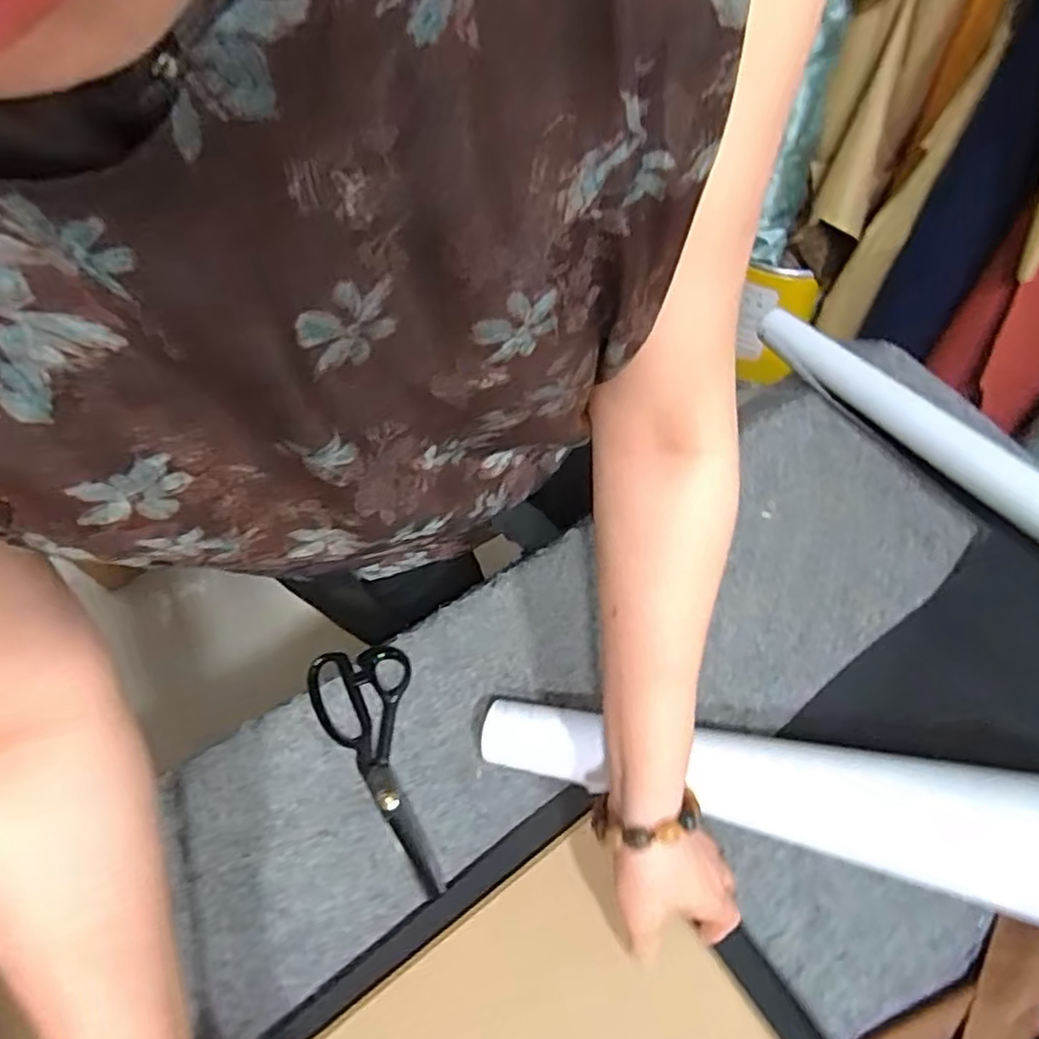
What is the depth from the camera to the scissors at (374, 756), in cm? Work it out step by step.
Edges: (390, 644), (427, 898)
Actual size across the view: about 20.9 cm
Apparent size = sqrt((427 - 390)^2 + (898 - 644)^2) = 257 px
Focal length: about 680 px
Depth = focal length * actual size / apparent size = 680 * 20.9 / 257 = 55.3 cm
